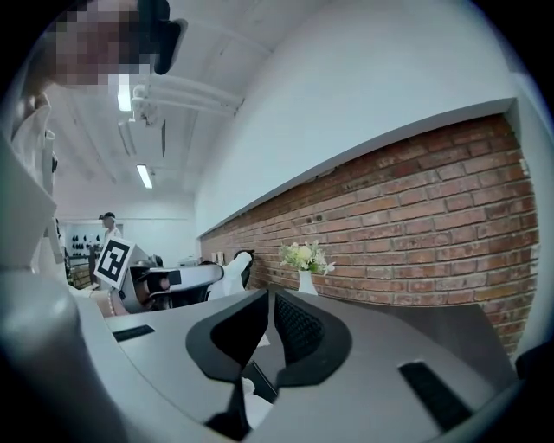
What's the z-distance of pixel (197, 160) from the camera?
~257 centimeters
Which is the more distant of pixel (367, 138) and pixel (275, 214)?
pixel (275, 214)
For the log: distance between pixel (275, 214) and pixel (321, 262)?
~58 centimeters
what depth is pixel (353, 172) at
~56 centimeters
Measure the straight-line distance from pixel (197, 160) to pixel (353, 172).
~320 centimeters
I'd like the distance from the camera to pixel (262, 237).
~114 centimeters
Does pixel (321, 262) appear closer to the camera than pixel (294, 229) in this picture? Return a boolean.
true
